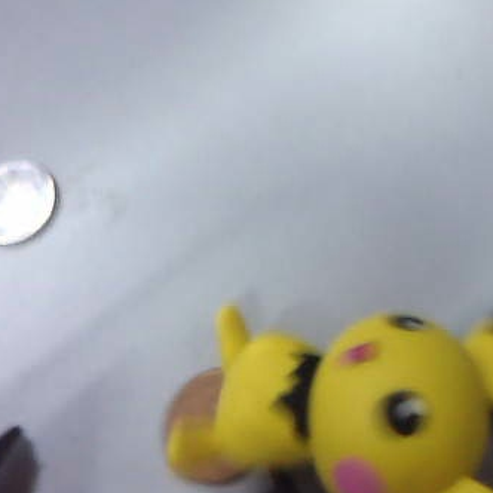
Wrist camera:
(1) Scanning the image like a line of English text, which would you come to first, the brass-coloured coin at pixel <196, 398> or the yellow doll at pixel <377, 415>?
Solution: the brass-coloured coin
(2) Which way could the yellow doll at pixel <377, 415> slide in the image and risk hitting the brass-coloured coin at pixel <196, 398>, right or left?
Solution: left
